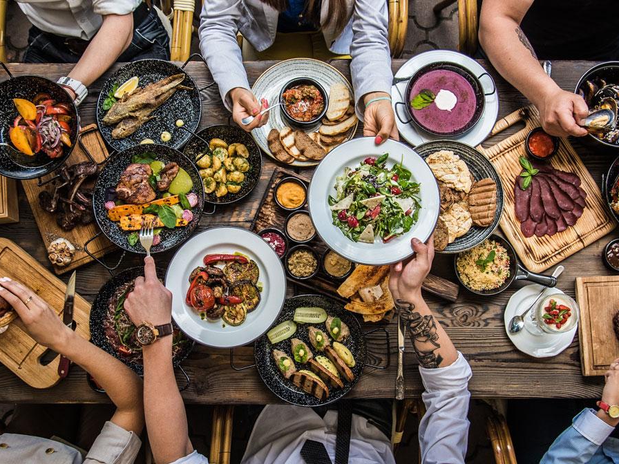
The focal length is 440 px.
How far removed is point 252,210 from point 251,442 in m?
1.58

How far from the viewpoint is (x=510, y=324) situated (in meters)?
2.29

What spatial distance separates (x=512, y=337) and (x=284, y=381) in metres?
1.21

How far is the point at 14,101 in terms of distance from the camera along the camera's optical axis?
7.45 feet

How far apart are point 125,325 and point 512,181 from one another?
2.18m

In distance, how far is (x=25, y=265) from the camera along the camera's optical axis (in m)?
2.36

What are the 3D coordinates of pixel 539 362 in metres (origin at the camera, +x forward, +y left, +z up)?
(2.30, -1.22, -0.69)

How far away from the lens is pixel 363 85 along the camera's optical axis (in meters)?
2.33

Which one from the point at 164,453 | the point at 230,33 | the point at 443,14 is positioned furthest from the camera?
the point at 443,14

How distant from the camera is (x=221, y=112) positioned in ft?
8.25

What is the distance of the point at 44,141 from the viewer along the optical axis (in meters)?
2.23

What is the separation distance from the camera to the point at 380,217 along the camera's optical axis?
206 centimetres

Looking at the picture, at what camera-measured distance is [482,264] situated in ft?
7.59

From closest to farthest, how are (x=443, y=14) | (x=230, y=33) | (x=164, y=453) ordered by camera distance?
(x=164, y=453) → (x=230, y=33) → (x=443, y=14)

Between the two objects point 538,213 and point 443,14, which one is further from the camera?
point 443,14

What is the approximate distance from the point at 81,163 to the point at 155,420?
1.35 meters

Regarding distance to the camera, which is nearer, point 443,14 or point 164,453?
point 164,453

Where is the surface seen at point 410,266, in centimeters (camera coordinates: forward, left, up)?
(210, -48, -17)

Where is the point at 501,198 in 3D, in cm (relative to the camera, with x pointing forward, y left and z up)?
(226, -99, 17)

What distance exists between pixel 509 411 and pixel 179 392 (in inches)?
87.3

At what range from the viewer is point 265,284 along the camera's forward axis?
2.24 m

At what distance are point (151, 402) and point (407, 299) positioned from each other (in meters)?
1.30
